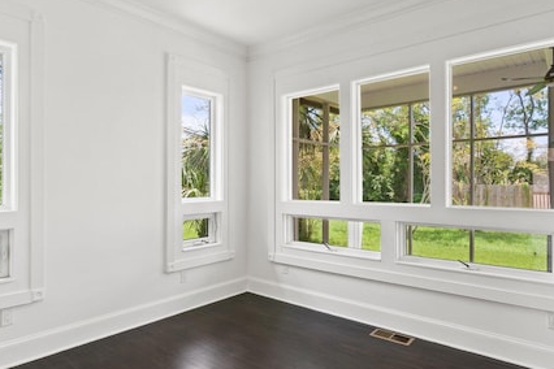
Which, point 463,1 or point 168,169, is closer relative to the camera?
point 463,1

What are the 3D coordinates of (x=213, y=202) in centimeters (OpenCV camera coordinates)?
(-72, 20, 451)

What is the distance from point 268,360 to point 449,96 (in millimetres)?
2632

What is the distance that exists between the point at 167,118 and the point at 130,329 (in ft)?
6.65

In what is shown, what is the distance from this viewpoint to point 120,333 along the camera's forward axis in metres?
3.52

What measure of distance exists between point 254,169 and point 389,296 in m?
2.09

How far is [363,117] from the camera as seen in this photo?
4.14 meters

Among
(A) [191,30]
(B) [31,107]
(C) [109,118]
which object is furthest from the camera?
(A) [191,30]

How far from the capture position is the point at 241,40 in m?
4.66

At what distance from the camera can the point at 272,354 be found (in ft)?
10.5

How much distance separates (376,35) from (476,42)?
0.90m

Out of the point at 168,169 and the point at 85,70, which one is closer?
the point at 85,70

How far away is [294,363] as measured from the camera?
3051mm

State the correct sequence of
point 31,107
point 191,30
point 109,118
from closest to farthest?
point 31,107 < point 109,118 < point 191,30

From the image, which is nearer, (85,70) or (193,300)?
(85,70)

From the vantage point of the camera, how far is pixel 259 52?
15.7 feet

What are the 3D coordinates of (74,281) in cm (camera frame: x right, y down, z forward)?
(-169, 80, 327)

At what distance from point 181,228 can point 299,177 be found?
1452mm

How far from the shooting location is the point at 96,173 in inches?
134

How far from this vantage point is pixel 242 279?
489cm

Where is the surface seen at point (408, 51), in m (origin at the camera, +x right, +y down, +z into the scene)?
(1.18, -1.20, 3.65)

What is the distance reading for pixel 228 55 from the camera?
4662 millimetres

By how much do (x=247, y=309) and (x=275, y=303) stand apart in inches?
14.8
